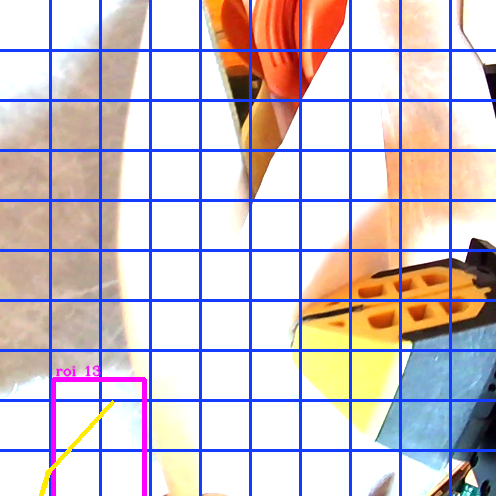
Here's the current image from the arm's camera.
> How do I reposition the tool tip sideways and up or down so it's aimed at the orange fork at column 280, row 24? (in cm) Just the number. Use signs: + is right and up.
(+3.7, +9.7)
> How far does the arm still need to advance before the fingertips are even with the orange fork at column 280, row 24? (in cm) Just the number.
7.1
